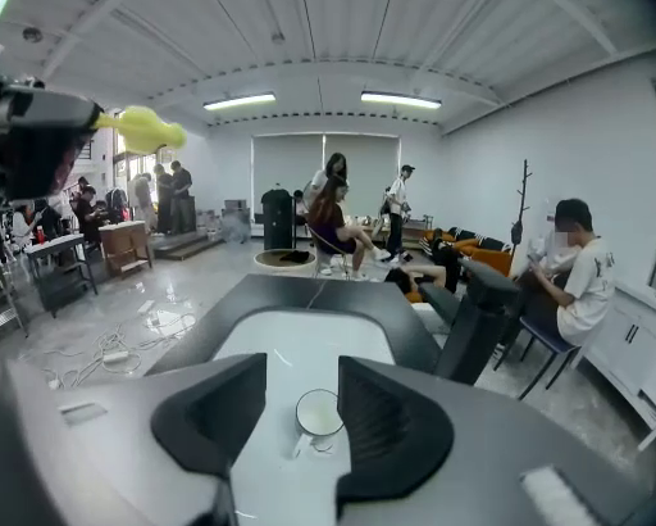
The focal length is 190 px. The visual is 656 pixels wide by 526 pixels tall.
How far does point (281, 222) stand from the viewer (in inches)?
132.96

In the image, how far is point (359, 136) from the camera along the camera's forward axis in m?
4.087

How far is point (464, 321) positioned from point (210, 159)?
5.853m

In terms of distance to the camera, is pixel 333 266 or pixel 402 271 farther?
pixel 333 266

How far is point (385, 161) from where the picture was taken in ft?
13.932

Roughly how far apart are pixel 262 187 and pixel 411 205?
3700 mm

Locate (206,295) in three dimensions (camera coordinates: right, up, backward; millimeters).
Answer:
(-1402, -387, -1969)

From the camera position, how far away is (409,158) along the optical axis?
4.082 meters

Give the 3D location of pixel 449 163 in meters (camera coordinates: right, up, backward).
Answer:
(2.771, 2.204, -3.789)

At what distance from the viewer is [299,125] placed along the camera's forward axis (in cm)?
394.7

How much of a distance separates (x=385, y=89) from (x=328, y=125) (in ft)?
5.524

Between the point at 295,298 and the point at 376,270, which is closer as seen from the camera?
the point at 295,298

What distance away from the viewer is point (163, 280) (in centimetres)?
214.1

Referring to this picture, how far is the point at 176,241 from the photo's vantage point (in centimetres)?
332.9

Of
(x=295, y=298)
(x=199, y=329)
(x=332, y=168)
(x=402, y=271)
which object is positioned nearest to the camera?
(x=199, y=329)

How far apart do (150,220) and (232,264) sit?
320.9 centimetres

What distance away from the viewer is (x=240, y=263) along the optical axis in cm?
305.0

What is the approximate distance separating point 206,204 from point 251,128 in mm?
2337

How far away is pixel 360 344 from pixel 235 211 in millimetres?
4614

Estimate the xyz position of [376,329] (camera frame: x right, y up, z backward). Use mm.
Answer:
(111, -149, -426)

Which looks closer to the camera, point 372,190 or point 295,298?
point 295,298

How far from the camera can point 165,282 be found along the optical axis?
209.5 centimetres

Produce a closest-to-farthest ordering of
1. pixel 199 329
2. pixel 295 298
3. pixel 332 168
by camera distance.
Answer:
pixel 199 329, pixel 295 298, pixel 332 168
